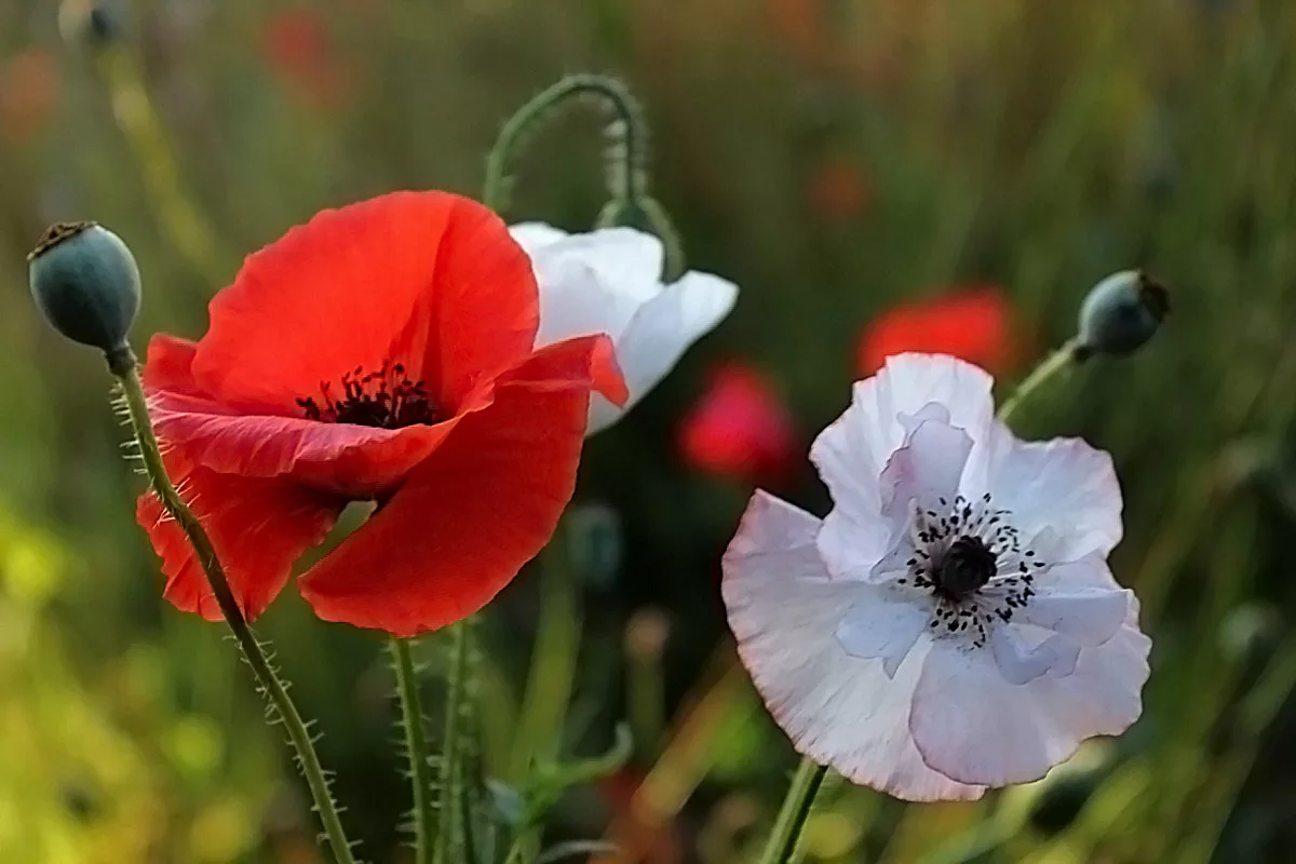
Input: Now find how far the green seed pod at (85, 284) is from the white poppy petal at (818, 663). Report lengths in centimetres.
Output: The distance is about 10.7 cm.
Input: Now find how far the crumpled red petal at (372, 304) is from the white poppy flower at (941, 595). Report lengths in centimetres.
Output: The distance is about 9.4 cm.
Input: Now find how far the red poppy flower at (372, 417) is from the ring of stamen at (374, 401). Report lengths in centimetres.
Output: The distance is about 0.6 cm.
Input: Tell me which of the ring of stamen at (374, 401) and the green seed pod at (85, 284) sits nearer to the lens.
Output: That's the green seed pod.
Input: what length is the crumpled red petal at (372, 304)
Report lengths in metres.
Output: About 0.049 m.
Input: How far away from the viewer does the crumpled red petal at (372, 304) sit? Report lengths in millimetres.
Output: Maybe 346 mm.
